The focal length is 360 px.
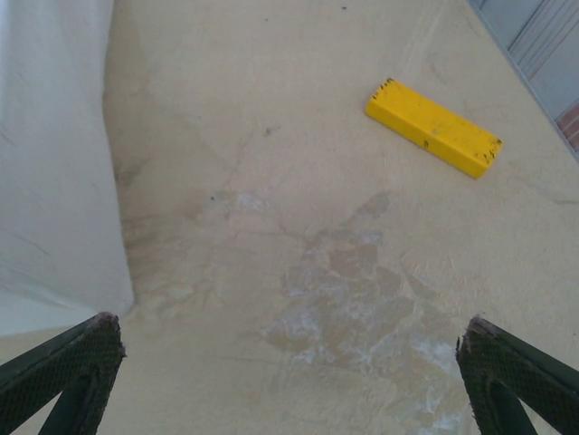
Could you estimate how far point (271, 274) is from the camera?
0.646ft

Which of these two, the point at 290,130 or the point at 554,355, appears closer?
the point at 554,355

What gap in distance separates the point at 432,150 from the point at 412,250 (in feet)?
0.250

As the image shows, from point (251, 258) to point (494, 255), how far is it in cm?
14.6

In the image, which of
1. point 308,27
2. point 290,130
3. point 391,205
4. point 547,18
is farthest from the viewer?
point 547,18

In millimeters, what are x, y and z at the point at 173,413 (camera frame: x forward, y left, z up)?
(162, 52, -91)

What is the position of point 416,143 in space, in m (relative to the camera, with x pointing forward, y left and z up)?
(0.246, -0.090, 0.050)

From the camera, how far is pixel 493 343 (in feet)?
0.260

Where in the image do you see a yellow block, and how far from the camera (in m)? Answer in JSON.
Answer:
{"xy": [433, 127], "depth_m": 0.238}

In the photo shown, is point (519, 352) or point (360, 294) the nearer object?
point (519, 352)

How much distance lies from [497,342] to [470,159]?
180mm

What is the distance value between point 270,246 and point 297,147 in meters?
0.074

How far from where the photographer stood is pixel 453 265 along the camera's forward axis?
20.9 centimetres

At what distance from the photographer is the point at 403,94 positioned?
0.818 feet

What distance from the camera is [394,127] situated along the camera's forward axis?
9.80 inches

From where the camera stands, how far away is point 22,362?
0.219ft

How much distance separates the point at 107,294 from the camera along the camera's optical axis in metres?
0.163

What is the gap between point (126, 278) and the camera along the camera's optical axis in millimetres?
182
